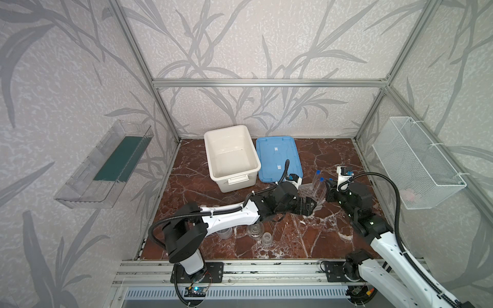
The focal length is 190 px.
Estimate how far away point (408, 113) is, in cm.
82.1
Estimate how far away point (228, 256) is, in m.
0.795
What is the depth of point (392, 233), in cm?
53.0
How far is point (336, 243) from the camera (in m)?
0.830
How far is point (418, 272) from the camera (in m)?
0.449
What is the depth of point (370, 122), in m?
1.148
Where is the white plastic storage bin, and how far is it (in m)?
(233, 161), 1.114 m
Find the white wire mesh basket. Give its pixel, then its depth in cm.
(421, 173), 64.5 cm
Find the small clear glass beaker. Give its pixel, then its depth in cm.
(267, 242), 82.4 cm
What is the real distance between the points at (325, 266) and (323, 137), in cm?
78.6
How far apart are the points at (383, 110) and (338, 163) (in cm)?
37.7
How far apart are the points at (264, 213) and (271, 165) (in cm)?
53.1
